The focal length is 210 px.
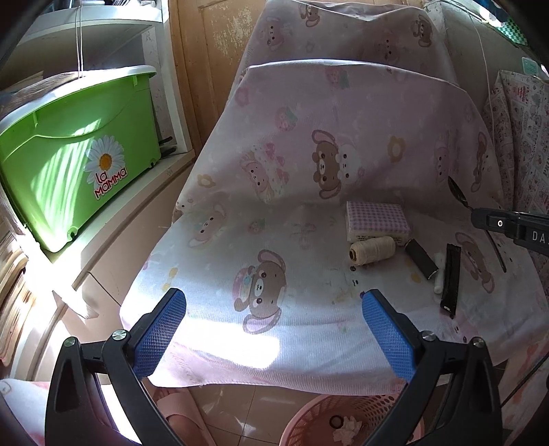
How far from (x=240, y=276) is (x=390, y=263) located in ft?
0.528

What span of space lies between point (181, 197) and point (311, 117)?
23.2cm

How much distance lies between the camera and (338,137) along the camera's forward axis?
0.773ft

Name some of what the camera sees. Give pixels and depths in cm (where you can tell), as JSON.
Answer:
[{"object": "cream thread spool", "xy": [372, 251]}, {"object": "pink checked packet", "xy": [376, 217], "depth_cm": 21.8}, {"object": "dark tube", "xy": [420, 259], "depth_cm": 18.6}, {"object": "wooden door", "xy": [213, 50]}, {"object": "small white roll", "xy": [438, 274], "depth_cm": 16.7}, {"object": "pink slipper", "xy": [178, 408]}]

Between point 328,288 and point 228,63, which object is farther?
point 228,63

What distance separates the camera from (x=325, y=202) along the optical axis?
0.284m

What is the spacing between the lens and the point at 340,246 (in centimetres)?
22.8

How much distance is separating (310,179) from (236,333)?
0.207m

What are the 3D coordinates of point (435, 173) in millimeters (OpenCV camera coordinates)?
(221, -75, 217)

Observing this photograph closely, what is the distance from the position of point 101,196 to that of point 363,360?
19.45 inches

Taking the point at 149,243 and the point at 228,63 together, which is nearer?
the point at 149,243

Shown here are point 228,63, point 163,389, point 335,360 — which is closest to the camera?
point 335,360

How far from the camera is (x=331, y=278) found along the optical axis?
0.197m

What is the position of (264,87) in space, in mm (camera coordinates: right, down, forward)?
(-11, -170, 212)

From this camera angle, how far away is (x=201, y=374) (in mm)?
203

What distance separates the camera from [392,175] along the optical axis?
0.788 ft

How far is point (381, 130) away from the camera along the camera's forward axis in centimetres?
21.0

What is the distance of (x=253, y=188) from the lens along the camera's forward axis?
0.310m
